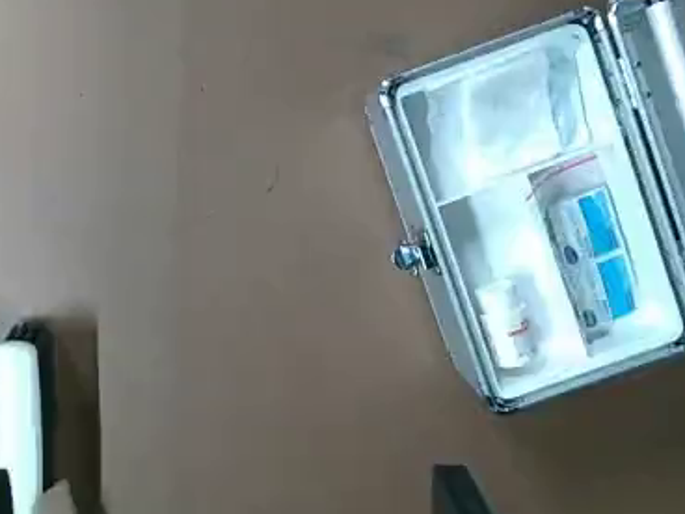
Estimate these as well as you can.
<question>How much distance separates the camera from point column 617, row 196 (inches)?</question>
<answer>about 21.2 in</answer>
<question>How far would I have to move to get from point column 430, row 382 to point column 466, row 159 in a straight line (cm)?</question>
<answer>about 21.6 cm</answer>
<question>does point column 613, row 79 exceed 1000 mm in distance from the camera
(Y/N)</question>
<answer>N</answer>
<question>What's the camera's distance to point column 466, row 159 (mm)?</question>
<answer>about 517 mm</answer>
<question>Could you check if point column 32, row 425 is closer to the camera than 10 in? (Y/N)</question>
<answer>N</answer>
